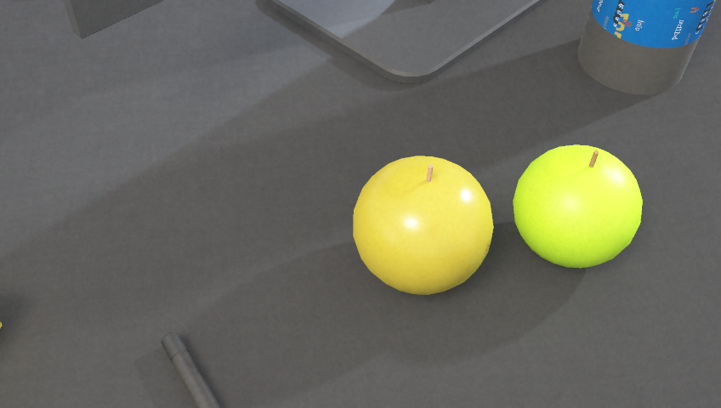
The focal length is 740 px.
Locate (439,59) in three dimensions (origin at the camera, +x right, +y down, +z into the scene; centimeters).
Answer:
(5.6, -10.3, 52.6)

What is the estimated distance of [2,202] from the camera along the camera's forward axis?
1.437 feet

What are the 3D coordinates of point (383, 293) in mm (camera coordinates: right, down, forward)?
(13, 49, 403)

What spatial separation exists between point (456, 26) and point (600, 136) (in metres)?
0.14

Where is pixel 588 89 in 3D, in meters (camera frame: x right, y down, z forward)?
(0.161, -0.081, 0.525)

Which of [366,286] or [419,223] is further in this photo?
[366,286]

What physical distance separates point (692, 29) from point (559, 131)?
0.11 metres

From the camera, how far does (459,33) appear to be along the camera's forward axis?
547 mm

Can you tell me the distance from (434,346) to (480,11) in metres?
0.29

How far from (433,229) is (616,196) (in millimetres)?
99

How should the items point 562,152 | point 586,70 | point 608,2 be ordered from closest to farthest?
1. point 562,152
2. point 608,2
3. point 586,70

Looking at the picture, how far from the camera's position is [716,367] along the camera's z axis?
380mm

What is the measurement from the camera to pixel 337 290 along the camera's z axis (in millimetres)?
404

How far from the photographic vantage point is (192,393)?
1.155 feet

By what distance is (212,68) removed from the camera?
52.7 cm

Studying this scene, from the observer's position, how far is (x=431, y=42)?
53.9 centimetres

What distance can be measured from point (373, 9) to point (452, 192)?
24.7cm

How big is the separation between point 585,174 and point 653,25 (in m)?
0.16

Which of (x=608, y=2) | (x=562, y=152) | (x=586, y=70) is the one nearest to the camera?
(x=562, y=152)

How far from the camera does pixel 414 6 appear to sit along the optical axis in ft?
1.87

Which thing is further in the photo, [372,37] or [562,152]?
[372,37]

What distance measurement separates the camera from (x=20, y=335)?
37.9cm
